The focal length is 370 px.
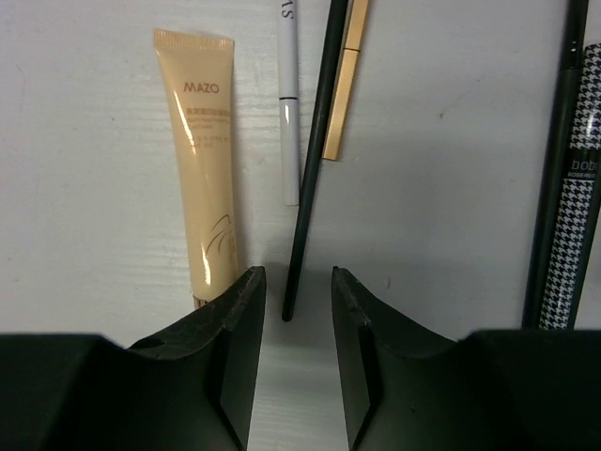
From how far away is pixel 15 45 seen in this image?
14.8 cm

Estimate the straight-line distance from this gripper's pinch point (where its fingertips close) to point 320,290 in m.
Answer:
0.012

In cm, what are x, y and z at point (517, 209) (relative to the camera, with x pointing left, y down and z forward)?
(-8.4, -0.6, 13.9)

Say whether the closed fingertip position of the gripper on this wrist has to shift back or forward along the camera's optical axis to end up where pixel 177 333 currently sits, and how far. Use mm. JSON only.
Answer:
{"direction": "back", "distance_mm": 68}

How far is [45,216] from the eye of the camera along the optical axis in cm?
16.0

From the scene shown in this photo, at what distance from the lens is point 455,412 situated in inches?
1.61

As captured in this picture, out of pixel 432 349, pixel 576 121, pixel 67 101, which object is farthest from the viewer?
pixel 67 101

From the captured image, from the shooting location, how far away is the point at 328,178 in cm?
14.5

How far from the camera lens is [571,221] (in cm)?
13.3

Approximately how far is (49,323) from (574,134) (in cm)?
22.9

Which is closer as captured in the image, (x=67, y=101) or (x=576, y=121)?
(x=576, y=121)

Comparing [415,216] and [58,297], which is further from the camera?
[58,297]

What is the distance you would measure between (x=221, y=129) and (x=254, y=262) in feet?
0.180

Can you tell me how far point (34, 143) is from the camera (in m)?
0.154

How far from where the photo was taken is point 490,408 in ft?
0.110

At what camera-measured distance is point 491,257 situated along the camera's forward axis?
14.4cm

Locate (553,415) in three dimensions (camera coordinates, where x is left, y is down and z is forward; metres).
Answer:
(-0.020, 0.015, 0.029)

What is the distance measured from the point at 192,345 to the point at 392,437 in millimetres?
41

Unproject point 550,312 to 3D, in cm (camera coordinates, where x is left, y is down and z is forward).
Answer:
(-9.7, 3.4, 14.0)

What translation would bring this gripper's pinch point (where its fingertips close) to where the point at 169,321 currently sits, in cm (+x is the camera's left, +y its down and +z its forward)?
(5.6, 2.2, 1.4)

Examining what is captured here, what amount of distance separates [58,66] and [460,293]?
18.6 cm

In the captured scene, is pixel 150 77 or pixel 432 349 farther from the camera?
pixel 150 77

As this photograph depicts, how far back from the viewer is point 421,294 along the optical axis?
0.149 meters

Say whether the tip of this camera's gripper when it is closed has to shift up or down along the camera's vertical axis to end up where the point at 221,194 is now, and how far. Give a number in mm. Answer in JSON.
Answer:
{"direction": "up", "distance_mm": 32}

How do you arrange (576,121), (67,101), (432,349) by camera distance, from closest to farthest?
(432,349)
(576,121)
(67,101)

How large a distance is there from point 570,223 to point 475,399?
0.128 meters

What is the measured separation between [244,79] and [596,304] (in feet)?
0.533
